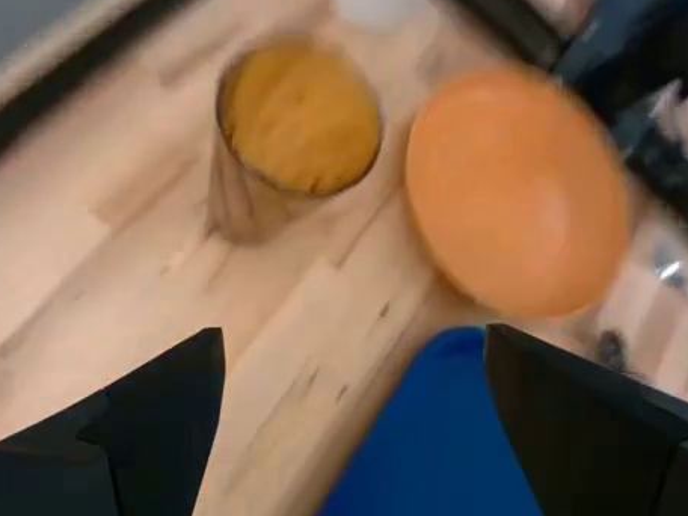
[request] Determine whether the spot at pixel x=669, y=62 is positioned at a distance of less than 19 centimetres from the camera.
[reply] No
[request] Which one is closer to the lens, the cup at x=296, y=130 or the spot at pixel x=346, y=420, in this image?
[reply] The cup at x=296, y=130
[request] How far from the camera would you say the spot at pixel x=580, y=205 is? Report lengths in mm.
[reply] 523 millimetres
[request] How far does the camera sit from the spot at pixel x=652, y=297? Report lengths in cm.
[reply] 55.3 centimetres
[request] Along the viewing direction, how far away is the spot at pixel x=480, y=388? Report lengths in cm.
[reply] 44.3 centimetres
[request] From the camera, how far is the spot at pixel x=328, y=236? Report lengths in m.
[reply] 0.419 metres
